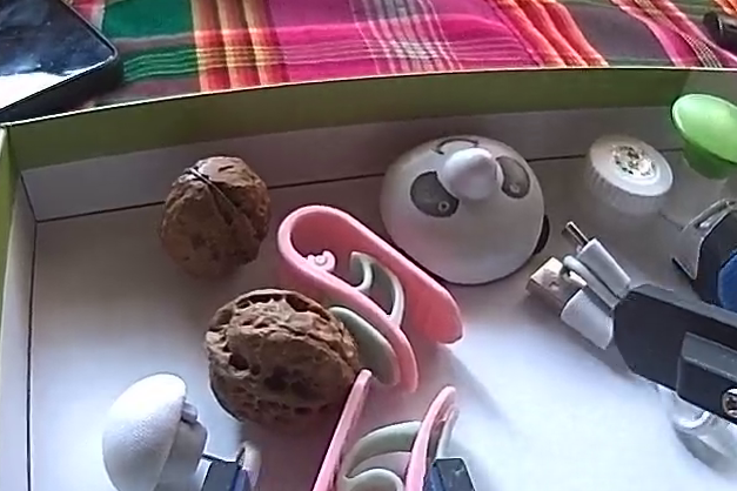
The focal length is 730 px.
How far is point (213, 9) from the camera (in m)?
0.266
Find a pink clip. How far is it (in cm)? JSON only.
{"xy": [332, 255], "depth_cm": 17.1}
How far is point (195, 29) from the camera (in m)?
0.255
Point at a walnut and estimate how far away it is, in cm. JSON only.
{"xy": [286, 361], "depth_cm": 13.8}
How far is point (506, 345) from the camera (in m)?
0.173
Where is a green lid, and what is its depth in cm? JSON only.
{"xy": [723, 138], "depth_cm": 18.5}
